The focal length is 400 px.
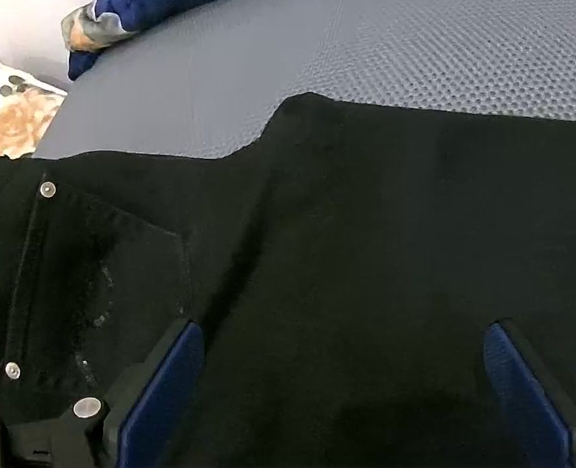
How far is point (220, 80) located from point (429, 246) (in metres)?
0.244

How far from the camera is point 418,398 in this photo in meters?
0.146

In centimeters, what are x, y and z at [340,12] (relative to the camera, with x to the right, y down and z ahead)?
(3.9, -18.5, 30.1)

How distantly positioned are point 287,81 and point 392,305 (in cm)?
19.1

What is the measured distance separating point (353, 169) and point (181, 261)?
10.8 cm

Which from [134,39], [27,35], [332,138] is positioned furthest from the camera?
[27,35]

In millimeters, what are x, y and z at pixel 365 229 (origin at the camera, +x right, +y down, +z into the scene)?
(36, -2, 188)

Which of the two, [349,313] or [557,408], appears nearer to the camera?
[557,408]

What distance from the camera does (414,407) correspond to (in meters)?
0.145

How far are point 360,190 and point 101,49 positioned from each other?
544 mm

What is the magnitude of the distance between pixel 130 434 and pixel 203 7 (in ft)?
1.604

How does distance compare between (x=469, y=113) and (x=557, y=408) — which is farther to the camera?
(x=469, y=113)

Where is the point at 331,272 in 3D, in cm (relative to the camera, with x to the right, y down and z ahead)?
(2.0, 1.8, 18.7)

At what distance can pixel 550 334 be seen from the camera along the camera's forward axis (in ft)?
0.436

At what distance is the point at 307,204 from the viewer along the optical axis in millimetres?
208

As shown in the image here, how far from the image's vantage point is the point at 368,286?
0.578 feet

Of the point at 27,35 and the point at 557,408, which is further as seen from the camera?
the point at 27,35

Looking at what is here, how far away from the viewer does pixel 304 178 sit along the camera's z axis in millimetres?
214

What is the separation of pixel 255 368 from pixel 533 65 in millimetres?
228

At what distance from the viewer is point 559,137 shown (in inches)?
6.26

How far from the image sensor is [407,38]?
251 millimetres

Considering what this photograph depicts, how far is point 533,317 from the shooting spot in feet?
0.457

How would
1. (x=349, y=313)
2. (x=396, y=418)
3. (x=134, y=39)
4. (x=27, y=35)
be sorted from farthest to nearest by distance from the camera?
(x=27, y=35)
(x=134, y=39)
(x=349, y=313)
(x=396, y=418)
